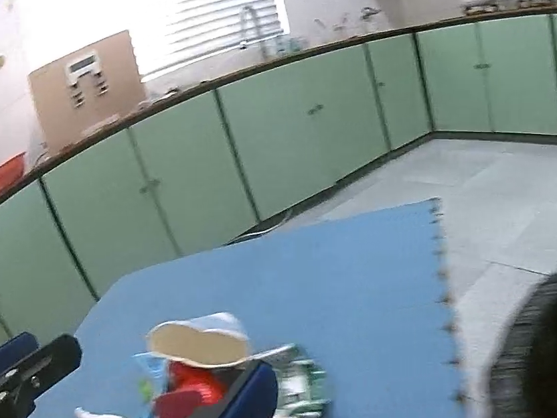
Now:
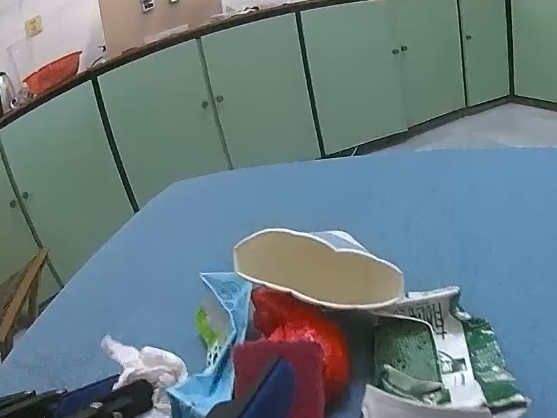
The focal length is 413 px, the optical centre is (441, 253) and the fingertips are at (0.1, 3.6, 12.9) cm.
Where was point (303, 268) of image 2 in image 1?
[190, 345]
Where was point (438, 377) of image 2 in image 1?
[281, 406]
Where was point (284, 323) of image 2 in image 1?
[186, 381]
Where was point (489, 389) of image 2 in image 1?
[297, 410]
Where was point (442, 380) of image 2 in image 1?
[282, 407]
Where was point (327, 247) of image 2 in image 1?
[197, 330]
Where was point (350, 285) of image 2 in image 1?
[218, 352]
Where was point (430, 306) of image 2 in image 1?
[277, 358]
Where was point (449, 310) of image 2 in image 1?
[290, 359]
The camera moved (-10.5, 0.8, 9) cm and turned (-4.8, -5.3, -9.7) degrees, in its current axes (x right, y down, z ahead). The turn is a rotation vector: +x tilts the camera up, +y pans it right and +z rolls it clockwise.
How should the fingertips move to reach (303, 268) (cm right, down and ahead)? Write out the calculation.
Match in image 1: (190, 345)
Lens distortion: too large to triangulate
Estimated depth ≈ 18.6 cm
Right of the camera ≈ -6.4 cm
Down from the camera ≈ 0.7 cm
Offset = (right, down, depth) − fingertips = (-6.4, 0.7, 18.6) − (0.1, 3.6, 12.9) = (-6.5, -2.9, 5.7) cm
If I closed now, would that point be between the fingertips? no
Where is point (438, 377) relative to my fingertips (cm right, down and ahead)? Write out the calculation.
Match in image 1: (281, 406)
Lens distortion: too large to triangulate
Estimated depth ≈ 19.7 cm
Right of the camera ≈ -0.1 cm
Down from the camera ≈ 6.1 cm
Offset = (right, down, depth) − fingertips = (-0.1, 6.1, 19.7) − (0.1, 3.6, 12.9) = (-0.2, 2.5, 6.8) cm
If I closed now, would that point be between the fingertips? no
